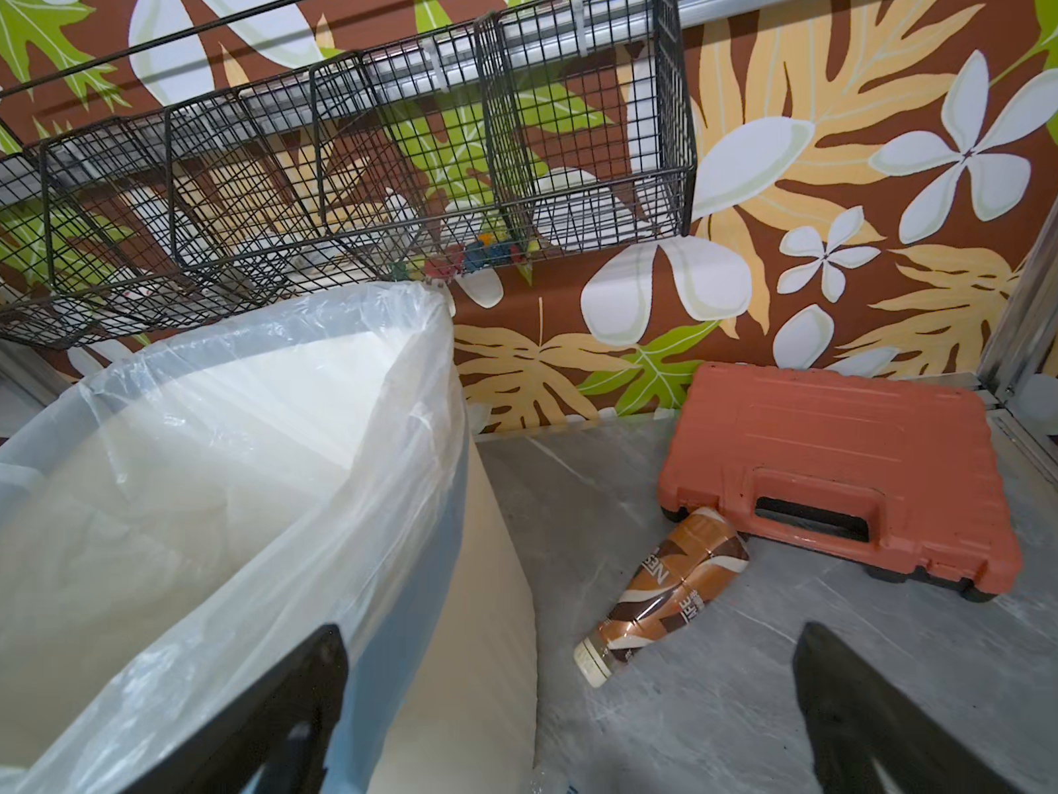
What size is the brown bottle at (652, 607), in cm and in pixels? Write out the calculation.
True size ≈ 16.3 cm
Edges: (585, 676), (731, 526)
Size in the image = √((731 - 585)² + (676 - 526)²) = 209 px
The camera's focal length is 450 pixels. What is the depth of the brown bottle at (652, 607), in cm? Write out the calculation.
Distance = focal length × true size / size in the image = 450 × 16.3 / 209 = 35.1 cm
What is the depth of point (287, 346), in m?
0.290
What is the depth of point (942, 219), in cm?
42.7
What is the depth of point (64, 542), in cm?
24.3
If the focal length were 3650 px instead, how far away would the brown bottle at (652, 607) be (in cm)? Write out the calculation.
Distance = focal length × true size / size in the image = 3650 × 16.3 / 209 = 284.7 cm
